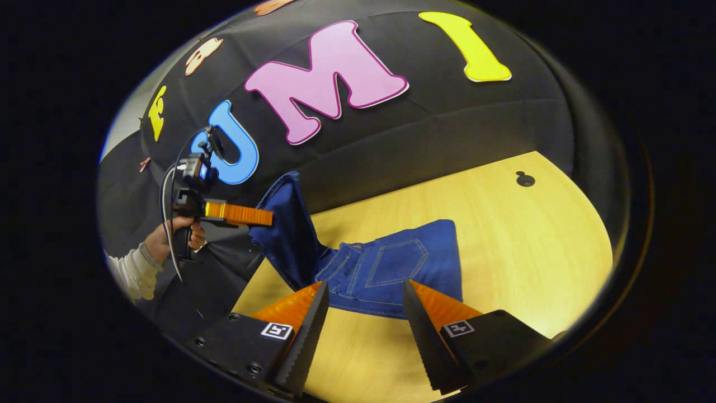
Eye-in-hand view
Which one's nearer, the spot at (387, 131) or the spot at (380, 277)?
I'd say the spot at (380, 277).
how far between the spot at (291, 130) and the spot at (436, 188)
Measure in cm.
Roughly 48.5 cm.
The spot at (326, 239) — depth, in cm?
It's about 59.9 cm away.
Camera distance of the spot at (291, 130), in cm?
About 46.9 cm from the camera.
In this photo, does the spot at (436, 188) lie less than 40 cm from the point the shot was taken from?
No.
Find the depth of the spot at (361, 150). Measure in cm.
50.0 cm.
